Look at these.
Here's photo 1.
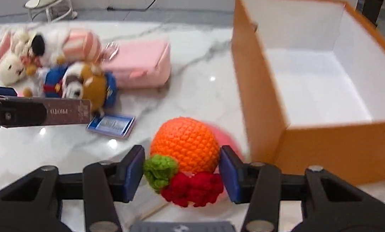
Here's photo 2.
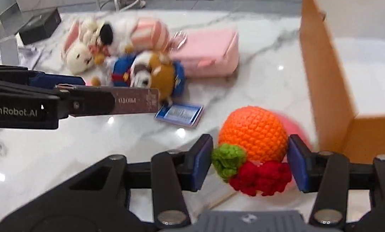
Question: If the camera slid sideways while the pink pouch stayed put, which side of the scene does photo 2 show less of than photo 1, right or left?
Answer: Right

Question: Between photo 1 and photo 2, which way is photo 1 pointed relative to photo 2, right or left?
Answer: Right

